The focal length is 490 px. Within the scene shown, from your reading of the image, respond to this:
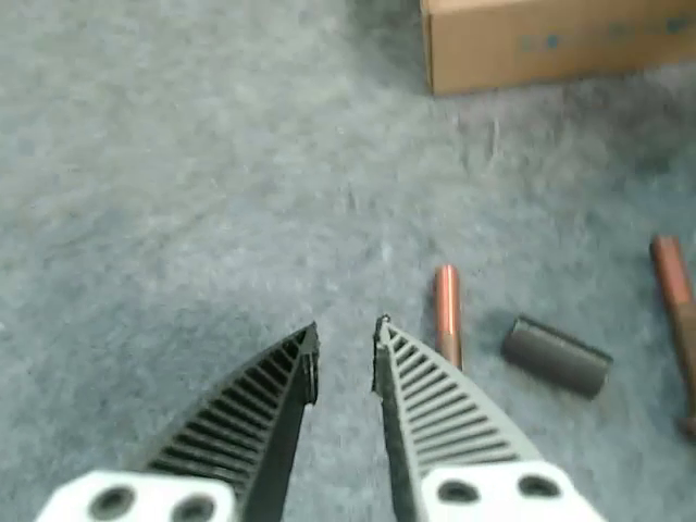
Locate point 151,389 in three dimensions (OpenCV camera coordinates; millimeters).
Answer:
(-86, 56, 216)

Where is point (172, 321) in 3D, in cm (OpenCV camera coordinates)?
(-7.9, 2.7, 22.3)

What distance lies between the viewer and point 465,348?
192 mm

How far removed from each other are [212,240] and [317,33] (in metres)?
0.12

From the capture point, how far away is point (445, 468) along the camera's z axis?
7.7cm

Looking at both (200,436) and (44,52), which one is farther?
(44,52)

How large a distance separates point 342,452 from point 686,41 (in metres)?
0.21

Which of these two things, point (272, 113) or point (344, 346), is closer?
point (344, 346)

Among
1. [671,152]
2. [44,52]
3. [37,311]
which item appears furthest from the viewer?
[44,52]

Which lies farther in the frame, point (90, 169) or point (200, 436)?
point (90, 169)

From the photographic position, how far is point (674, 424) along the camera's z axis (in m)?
0.17

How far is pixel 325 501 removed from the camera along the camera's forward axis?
18.8cm

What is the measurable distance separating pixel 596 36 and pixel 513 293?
0.341 feet

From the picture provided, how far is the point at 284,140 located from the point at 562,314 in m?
0.15

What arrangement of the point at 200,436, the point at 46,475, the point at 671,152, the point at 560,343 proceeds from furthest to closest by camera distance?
1. the point at 46,475
2. the point at 671,152
3. the point at 560,343
4. the point at 200,436

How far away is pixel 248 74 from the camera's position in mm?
254

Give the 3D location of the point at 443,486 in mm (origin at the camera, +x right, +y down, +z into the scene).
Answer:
(14, 34, 75)

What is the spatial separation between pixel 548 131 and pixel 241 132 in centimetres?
14.2

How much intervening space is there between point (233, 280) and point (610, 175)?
165 millimetres

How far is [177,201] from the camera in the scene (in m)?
0.24

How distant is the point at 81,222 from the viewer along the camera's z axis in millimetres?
251

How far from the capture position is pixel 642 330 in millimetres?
180

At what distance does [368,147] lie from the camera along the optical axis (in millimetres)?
226
